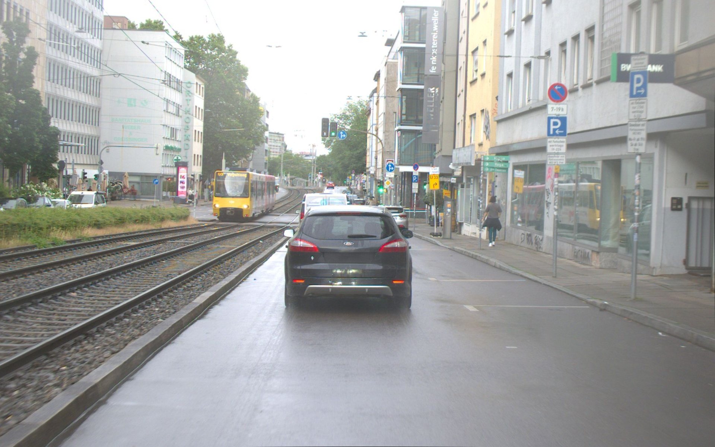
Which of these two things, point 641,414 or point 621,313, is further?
point 621,313

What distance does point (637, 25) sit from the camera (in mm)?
26487

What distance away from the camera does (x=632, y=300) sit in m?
19.6

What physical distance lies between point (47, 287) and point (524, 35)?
2869 centimetres

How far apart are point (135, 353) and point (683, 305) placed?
9.46 meters

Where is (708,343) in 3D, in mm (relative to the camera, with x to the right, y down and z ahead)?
(3850, 1348, 13897)

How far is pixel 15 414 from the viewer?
8646 millimetres

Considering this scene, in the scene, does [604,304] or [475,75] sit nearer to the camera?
[604,304]

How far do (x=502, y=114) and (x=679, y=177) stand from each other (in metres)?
27.4

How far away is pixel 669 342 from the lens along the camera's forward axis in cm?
1456

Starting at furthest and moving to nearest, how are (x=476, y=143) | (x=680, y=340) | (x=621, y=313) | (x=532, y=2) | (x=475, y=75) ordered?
(x=475, y=75)
(x=476, y=143)
(x=532, y=2)
(x=621, y=313)
(x=680, y=340)

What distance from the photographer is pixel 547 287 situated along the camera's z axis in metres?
23.6

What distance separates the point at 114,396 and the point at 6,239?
24695mm

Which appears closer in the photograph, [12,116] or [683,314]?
[683,314]

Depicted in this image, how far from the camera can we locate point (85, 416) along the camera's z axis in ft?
29.0

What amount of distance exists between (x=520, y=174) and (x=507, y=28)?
9072 millimetres

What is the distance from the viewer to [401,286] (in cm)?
1658

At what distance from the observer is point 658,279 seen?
23.6m

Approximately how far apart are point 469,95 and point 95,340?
186 feet

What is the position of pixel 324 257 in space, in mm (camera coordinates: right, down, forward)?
(-400, 513, 16903)

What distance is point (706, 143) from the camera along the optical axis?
2406 cm

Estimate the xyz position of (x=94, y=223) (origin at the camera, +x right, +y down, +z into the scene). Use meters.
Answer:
(-9.05, 0.17, 44.21)

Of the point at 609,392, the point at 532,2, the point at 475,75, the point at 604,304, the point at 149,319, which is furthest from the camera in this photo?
the point at 475,75
